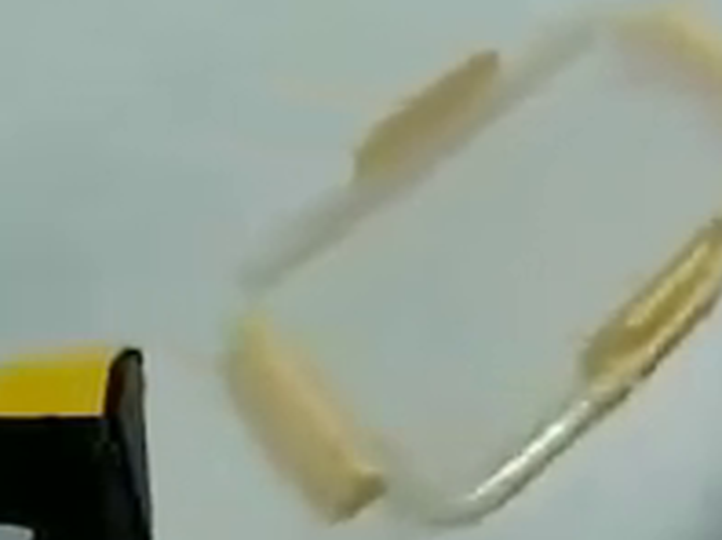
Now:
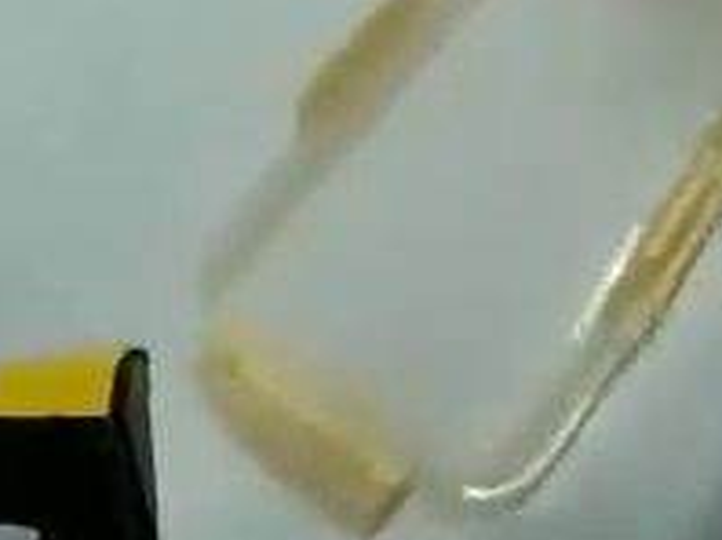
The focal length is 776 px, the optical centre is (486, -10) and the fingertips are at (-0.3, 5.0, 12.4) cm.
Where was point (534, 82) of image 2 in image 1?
[566, 163]
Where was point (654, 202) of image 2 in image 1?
[647, 279]
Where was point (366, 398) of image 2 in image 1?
[359, 401]
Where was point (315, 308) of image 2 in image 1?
[334, 319]
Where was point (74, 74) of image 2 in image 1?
[160, 88]
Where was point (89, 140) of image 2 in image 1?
[162, 147]
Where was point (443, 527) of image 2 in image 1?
[407, 523]
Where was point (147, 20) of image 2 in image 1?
[236, 53]
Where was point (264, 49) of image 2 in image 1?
[334, 90]
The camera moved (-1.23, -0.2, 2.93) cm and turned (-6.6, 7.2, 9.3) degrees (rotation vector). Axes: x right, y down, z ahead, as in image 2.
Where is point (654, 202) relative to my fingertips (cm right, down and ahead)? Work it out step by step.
In image 1: (647, 279)
Lens distortion: too large to triangulate
Depth: about 20.1 cm
Right of the camera: about 4.6 cm
Down from the camera: about 5.7 cm
From the fingertips = (right, down, depth) - fingertips = (4.6, 5.7, 20.1) - (-0.3, 5.0, 12.4) = (4.9, 0.7, 7.7) cm
Between the fingers? no
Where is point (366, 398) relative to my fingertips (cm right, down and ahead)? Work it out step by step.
In image 1: (359, 401)
Lens distortion: too large to triangulate
Depth: about 17.4 cm
Right of the camera: about -3.0 cm
Down from the camera: about 10.3 cm
From the fingertips = (right, down, depth) - fingertips = (-3.0, 10.3, 17.4) - (-0.3, 5.0, 12.4) = (-2.7, 5.3, 5.0) cm
Between the fingers? no
